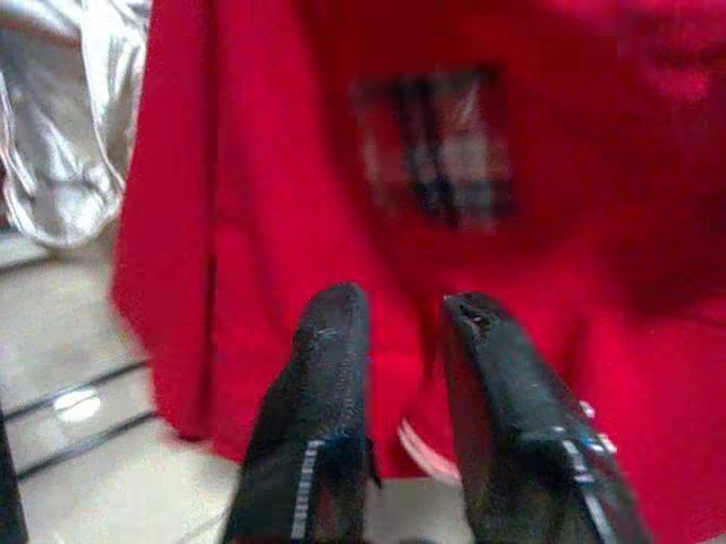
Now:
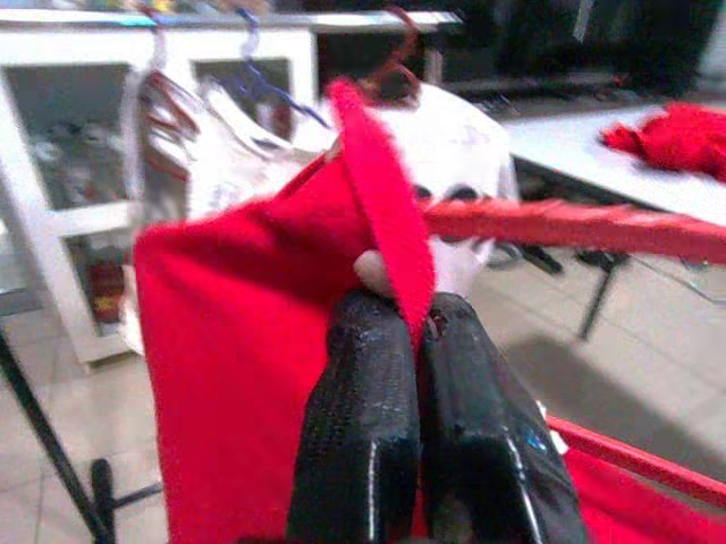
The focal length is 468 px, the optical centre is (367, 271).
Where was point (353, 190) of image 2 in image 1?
moved
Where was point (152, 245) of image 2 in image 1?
moved
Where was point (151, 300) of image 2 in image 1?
moved
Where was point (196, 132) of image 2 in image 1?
out of view
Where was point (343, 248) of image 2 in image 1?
moved
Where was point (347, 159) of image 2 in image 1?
moved
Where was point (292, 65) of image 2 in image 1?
out of view
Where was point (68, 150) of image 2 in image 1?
out of view
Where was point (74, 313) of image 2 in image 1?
out of view
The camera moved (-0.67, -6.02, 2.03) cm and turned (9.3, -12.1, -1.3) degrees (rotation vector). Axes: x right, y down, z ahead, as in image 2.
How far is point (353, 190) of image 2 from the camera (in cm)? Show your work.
Same point in image 1: it moved, so can't triangulate
Depth ~ 8.0 cm
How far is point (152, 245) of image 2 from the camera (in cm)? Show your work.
Same point in image 1: it moved, so can't triangulate
Depth ~ 11.9 cm
